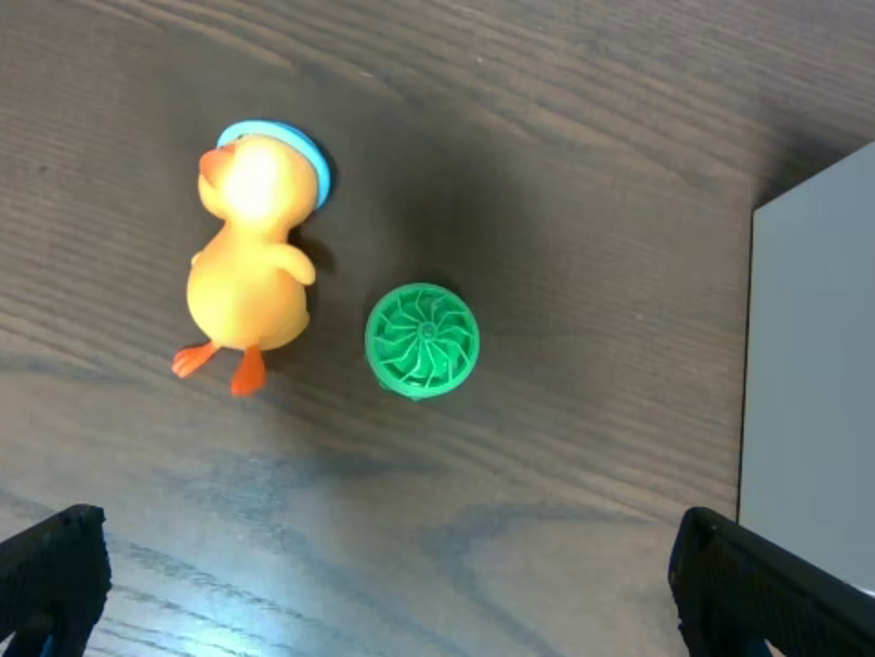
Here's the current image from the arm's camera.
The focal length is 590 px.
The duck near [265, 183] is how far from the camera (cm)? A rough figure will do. It's 25 cm away.
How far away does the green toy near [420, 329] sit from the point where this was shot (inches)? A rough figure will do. Somewhere near 10 in.
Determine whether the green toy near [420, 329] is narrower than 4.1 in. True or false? true
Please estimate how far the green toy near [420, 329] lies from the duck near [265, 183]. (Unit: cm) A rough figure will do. Somewhere around 9 cm.
